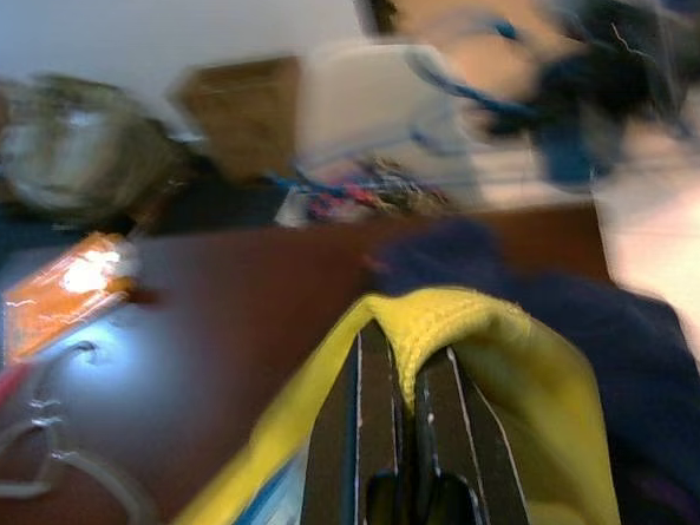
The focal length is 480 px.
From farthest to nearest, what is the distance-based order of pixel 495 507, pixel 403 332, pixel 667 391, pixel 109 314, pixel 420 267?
pixel 109 314, pixel 420 267, pixel 667 391, pixel 403 332, pixel 495 507

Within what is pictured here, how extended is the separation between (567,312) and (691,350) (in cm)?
6.9

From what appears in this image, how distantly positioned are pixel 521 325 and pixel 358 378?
1.63 inches

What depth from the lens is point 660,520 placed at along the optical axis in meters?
0.228

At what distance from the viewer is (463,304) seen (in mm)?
95

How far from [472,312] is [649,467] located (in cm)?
22.0

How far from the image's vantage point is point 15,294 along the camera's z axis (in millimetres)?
601

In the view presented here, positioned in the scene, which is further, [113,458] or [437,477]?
[113,458]

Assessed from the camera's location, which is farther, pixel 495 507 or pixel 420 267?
pixel 420 267

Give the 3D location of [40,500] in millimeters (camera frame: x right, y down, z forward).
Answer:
(-256, 197, 398)

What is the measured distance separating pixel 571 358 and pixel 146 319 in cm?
47.4

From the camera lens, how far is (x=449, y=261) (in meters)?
0.378

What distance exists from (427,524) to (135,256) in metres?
0.579

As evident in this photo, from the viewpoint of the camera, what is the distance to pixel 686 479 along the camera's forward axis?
0.238 meters

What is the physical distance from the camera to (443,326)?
0.088m

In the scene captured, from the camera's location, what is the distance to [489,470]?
0.067m

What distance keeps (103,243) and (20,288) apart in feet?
0.407

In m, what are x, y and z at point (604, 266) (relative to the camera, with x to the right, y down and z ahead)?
(0.197, 0.003, 0.368)

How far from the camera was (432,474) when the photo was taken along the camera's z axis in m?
0.067

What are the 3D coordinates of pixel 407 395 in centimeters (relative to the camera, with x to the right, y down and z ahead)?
(1.0, 2.2, 8.0)

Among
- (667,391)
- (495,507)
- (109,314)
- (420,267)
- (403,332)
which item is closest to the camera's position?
(495,507)

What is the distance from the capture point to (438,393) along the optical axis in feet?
0.251

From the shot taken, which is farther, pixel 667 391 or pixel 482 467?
pixel 667 391
